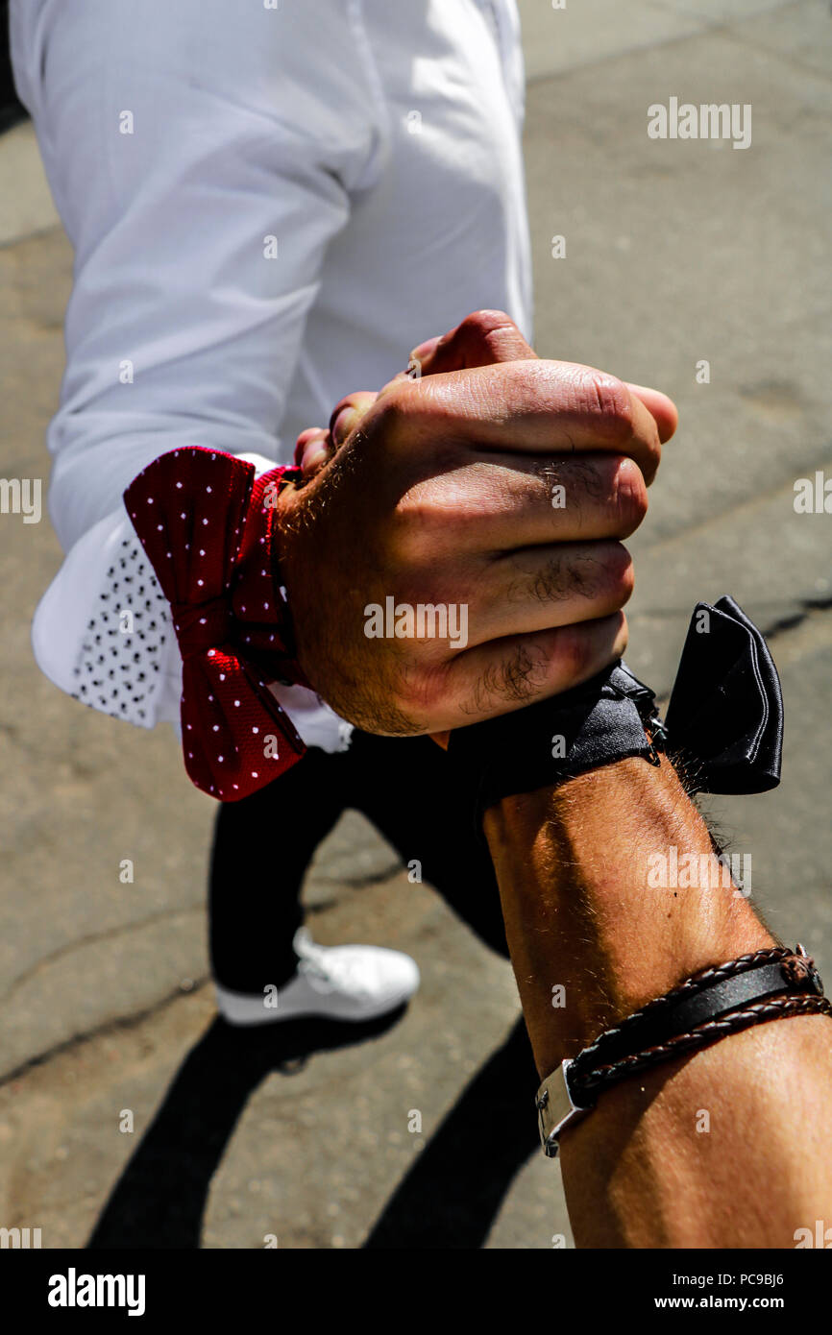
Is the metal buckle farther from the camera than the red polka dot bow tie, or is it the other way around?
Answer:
red polka dot bow tie
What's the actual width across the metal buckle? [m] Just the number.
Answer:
0.014
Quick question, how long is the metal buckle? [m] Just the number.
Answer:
0.025
